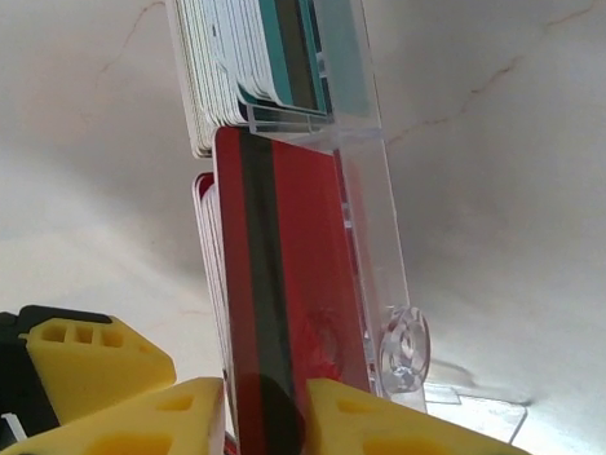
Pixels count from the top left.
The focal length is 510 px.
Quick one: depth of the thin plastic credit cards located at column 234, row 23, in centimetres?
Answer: The thin plastic credit cards located at column 234, row 23 lies at roughly 9.5 cm from the camera.
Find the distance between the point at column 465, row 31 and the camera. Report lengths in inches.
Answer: The point at column 465, row 31 has a depth from the camera of 6.8 in.
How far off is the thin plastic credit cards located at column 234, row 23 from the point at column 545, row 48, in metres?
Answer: The actual distance between the point at column 545, row 48 and the thin plastic credit cards located at column 234, row 23 is close to 0.110 m.
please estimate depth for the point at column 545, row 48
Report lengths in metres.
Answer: Seen from the camera, the point at column 545, row 48 lies at a depth of 0.161 m.
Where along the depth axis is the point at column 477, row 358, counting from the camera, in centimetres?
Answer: The point at column 477, row 358 lies at roughly 19.1 cm from the camera.
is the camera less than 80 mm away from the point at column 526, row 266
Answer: No.
